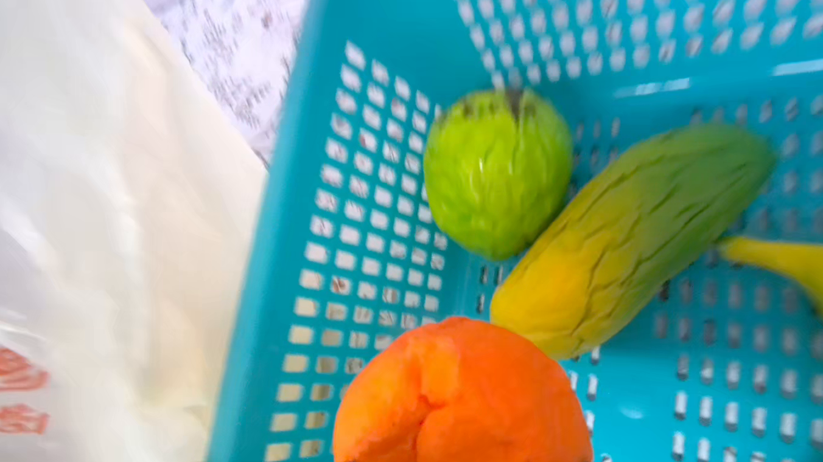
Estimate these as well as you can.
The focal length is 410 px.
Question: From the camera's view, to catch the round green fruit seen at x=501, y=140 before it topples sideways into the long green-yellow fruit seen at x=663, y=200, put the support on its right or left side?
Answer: Right

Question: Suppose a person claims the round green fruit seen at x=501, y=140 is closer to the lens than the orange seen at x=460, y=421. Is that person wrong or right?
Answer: Wrong

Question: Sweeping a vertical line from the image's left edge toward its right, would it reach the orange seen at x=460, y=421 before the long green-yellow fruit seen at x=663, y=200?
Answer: Yes

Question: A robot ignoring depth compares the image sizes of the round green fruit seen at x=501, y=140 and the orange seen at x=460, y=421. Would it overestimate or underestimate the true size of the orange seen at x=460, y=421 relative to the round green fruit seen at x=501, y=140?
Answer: Overestimate

